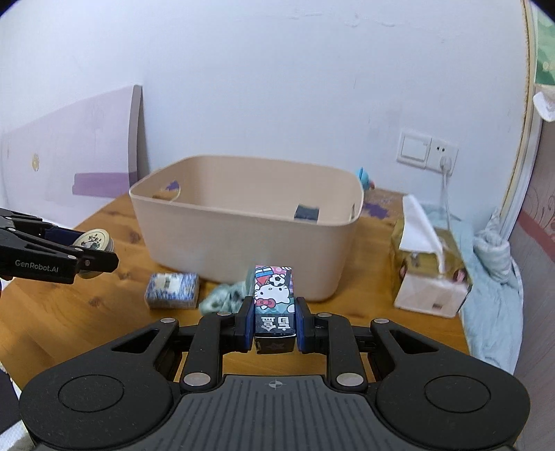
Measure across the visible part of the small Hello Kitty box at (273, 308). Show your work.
Real span: about 4.5 cm
Endpoints: (272, 266), (275, 353)
Apparent span = sqrt((275 - 272)^2 + (353 - 266)^2) = 87 px
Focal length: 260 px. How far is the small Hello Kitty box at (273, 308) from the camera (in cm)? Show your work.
Distance = focal length * real span / apparent span = 260 * 4.5 / 87 = 13.4 cm
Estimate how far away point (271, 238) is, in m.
0.256
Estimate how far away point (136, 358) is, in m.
0.061
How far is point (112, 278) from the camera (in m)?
0.331
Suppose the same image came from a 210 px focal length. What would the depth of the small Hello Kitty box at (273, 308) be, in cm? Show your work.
Distance = focal length * real span / apparent span = 210 * 4.5 / 87 = 10.9 cm
